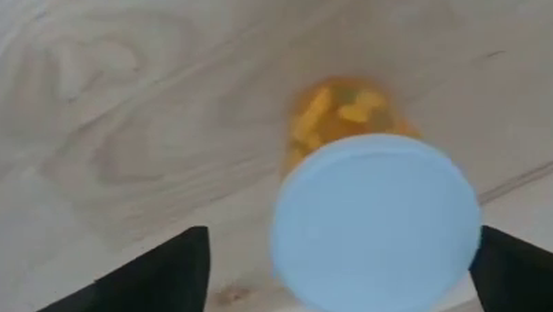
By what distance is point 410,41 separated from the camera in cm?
14.2

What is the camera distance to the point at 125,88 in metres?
0.149

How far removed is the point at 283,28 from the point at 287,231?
74mm

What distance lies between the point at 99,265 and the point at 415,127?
13.3 centimetres

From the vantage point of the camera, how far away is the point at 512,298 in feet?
0.277

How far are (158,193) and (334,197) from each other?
0.094m

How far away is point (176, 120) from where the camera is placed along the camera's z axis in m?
0.153

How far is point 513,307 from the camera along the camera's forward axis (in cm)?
8.4

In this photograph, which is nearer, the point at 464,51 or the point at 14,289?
the point at 464,51

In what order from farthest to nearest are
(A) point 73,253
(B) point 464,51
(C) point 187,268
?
(A) point 73,253 > (B) point 464,51 > (C) point 187,268

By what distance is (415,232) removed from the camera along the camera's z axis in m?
0.093

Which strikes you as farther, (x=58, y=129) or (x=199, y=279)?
(x=58, y=129)

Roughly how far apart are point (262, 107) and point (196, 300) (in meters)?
0.073

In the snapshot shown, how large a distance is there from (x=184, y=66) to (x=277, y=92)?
1.23 inches

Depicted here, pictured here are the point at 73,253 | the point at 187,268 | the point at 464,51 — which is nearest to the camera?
the point at 187,268

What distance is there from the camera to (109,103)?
0.151 meters

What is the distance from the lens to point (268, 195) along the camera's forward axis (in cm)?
16.5

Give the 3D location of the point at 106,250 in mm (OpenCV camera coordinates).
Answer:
(-66, 37, 176)

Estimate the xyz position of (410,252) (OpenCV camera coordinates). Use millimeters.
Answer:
(29, 21, 94)

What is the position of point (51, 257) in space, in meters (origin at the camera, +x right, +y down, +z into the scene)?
(-0.088, 0.040, 0.177)

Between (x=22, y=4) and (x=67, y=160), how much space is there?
52mm

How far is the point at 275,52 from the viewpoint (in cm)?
14.4

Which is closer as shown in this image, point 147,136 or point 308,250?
point 308,250
